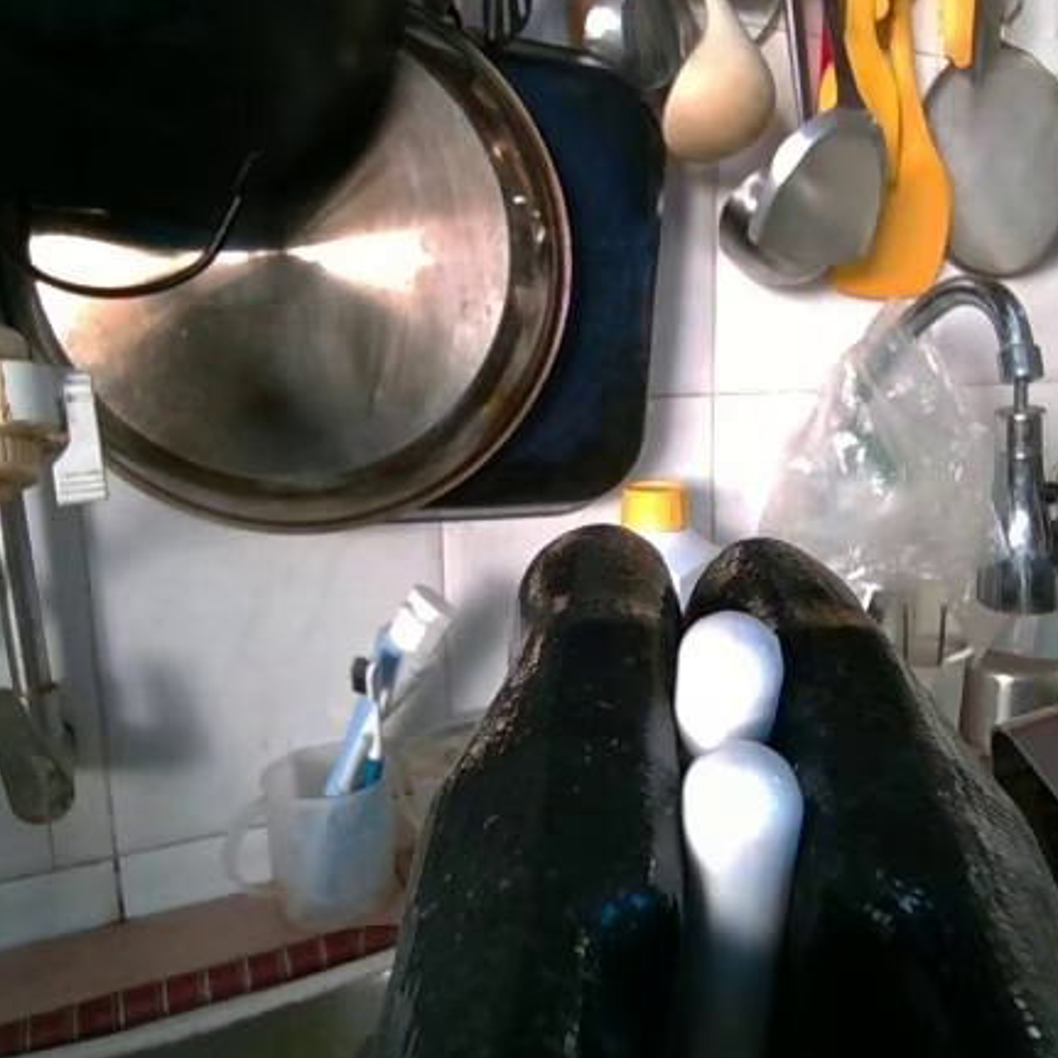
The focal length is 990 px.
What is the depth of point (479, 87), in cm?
48.4
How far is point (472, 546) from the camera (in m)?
0.606
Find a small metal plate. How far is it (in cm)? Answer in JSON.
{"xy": [320, 384], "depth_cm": 47.2}
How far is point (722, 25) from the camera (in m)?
0.549
